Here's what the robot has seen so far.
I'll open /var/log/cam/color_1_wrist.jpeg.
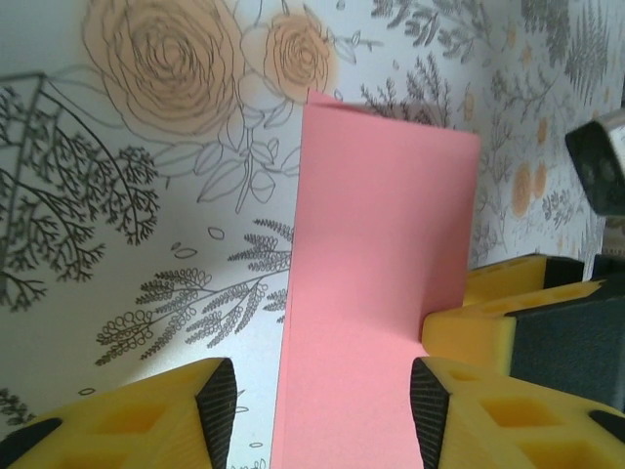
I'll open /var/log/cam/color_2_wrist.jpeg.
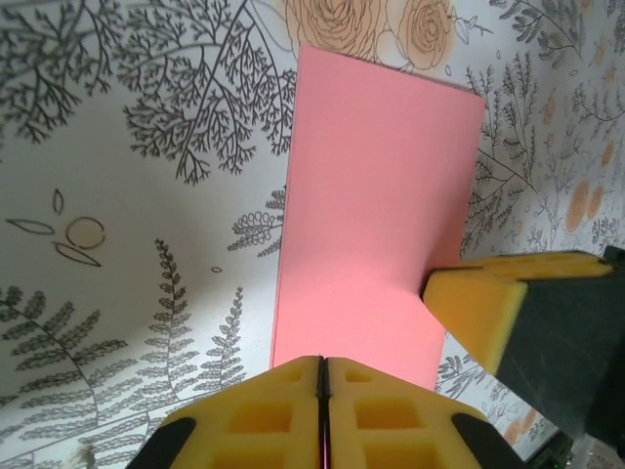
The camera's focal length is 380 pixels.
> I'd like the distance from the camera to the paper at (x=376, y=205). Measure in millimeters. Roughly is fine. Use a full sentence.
The range from the camera to the paper at (x=376, y=205) is 139 mm.
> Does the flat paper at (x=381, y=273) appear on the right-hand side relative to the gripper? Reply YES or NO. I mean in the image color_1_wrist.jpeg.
YES
